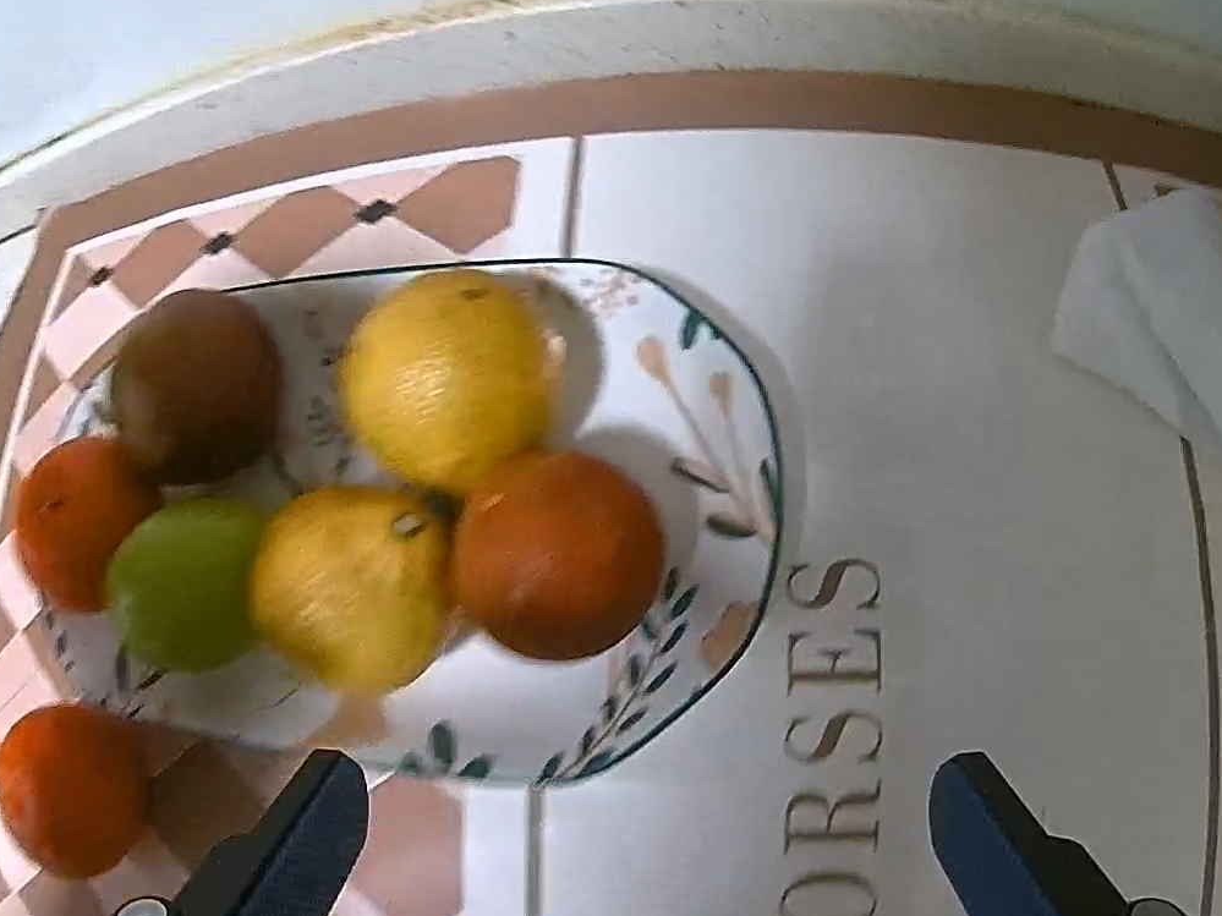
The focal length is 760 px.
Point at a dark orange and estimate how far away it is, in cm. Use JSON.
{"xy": [559, 544], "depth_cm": 17.4}
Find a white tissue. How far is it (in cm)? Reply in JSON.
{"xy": [1171, 307], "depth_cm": 22.3}
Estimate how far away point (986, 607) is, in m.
0.22
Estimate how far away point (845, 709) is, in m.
0.22
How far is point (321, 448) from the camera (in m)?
0.25
